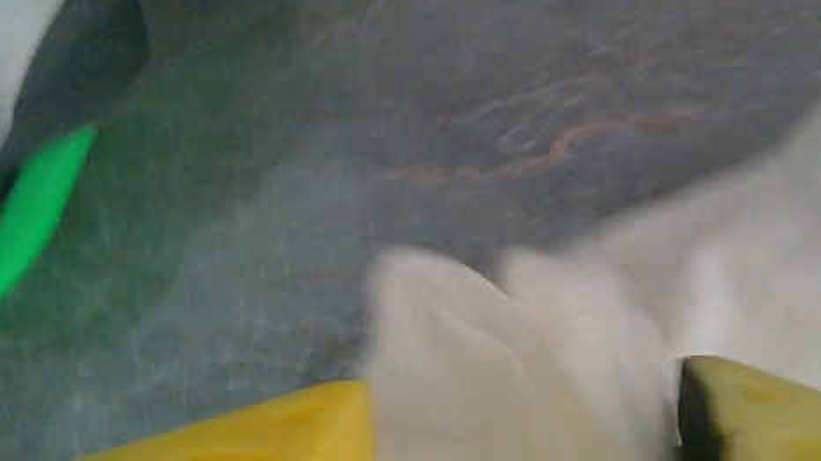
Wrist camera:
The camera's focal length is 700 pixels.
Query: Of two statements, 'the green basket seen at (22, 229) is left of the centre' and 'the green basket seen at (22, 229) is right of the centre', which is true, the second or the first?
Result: the first
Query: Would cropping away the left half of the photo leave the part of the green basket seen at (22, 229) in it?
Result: no
